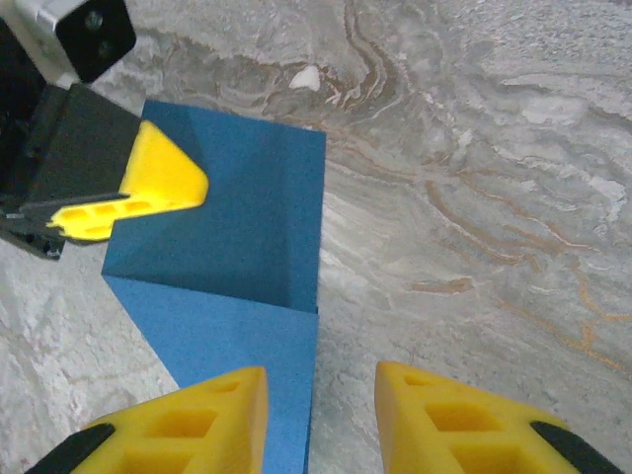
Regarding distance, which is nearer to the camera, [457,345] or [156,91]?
[457,345]

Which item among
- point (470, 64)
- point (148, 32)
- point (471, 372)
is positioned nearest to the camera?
point (471, 372)

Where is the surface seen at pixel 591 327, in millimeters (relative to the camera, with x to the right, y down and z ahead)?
(98, 32, 137)

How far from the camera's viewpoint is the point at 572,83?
0.556 feet

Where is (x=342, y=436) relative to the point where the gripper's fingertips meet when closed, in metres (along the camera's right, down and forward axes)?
(0.009, 0.046, 0.064)

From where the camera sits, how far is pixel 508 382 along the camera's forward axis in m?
0.141

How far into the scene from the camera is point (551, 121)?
0.549 ft

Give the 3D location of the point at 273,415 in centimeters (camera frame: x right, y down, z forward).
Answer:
(-1.8, 7.3, 15.7)

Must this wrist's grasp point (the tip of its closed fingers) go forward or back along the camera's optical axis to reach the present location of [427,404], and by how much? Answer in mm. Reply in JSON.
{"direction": "back", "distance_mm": 23}

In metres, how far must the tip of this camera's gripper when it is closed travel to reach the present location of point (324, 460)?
0.084

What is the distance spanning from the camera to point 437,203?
17.5cm

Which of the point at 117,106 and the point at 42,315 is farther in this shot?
the point at 42,315

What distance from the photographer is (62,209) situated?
151mm

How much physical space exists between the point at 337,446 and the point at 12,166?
6.84 inches

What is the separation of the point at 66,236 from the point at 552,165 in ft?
0.710

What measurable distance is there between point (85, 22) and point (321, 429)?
21.9 cm

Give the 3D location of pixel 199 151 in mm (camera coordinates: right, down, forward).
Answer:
(-58, -43, 191)

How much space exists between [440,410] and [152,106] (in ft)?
0.636

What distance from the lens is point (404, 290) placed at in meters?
0.167

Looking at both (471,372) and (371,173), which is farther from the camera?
(371,173)

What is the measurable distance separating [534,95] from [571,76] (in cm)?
1.6

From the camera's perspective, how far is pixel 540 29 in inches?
7.26

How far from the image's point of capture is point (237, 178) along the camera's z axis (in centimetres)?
18.6

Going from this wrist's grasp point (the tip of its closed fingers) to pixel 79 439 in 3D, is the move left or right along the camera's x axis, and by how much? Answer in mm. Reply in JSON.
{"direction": "left", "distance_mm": 39}

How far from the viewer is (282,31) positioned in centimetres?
25.7

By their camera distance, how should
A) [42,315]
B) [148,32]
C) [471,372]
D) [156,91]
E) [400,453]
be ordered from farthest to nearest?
1. [148,32]
2. [156,91]
3. [42,315]
4. [471,372]
5. [400,453]

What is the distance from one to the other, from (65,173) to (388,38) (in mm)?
179
